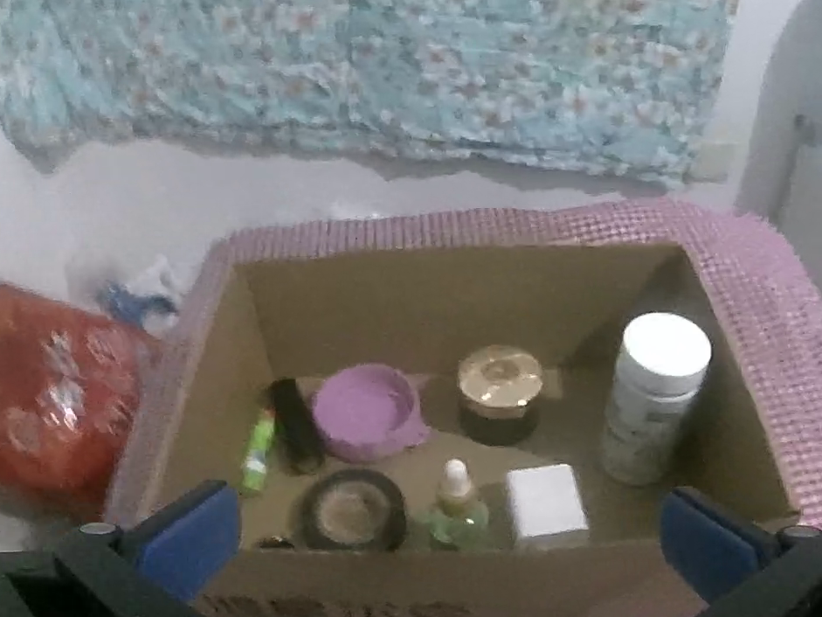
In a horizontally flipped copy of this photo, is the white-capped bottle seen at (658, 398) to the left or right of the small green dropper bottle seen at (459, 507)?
Left.
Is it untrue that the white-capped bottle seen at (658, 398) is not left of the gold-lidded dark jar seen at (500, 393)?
No.
